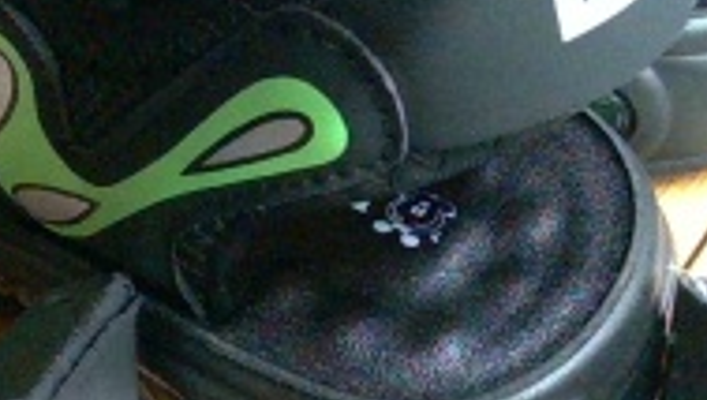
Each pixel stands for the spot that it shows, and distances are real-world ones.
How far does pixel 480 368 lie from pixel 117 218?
4.6cm

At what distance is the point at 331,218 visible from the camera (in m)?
0.112

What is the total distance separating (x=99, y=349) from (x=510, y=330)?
0.049m

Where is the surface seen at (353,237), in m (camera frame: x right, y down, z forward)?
(0.000, 0.005, 0.110)

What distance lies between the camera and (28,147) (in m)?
0.099

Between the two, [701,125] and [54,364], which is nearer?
[54,364]

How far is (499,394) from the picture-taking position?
9.4cm

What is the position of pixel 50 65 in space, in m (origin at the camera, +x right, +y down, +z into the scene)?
(-0.035, -0.015, 0.094)

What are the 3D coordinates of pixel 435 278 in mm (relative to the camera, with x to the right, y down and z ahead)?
(11, 10, 105)

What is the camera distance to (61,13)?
0.305 feet

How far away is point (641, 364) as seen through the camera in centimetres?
8.8

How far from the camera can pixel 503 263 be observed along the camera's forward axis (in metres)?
0.106

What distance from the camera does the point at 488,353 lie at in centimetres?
9.8

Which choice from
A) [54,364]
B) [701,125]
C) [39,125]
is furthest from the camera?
[701,125]

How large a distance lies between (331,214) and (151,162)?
0.094 feet

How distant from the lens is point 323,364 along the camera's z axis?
0.098 m

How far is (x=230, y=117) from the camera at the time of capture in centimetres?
8.8

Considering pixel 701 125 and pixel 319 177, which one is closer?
pixel 319 177

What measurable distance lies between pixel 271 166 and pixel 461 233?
0.106ft

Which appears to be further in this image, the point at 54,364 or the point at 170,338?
the point at 170,338

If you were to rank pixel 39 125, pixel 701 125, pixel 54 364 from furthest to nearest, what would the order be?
pixel 701 125
pixel 39 125
pixel 54 364

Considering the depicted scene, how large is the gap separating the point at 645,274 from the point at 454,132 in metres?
0.026

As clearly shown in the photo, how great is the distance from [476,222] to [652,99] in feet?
0.152
